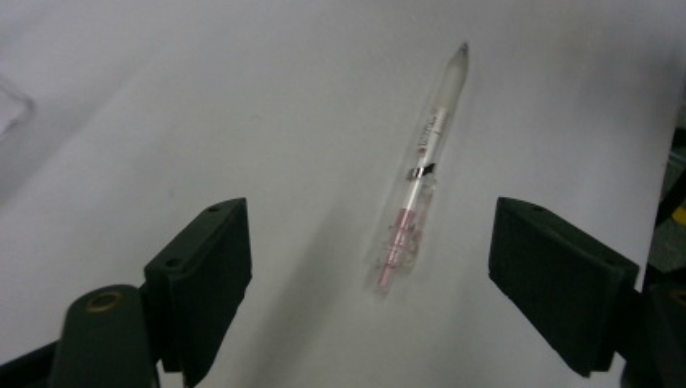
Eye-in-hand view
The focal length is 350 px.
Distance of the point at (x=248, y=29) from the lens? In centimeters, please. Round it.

20

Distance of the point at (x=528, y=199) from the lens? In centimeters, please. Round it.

18

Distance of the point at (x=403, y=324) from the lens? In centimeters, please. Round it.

15

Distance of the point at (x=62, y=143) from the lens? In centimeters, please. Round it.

16

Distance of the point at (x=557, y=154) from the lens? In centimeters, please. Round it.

19

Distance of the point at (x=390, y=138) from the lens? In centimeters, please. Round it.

18

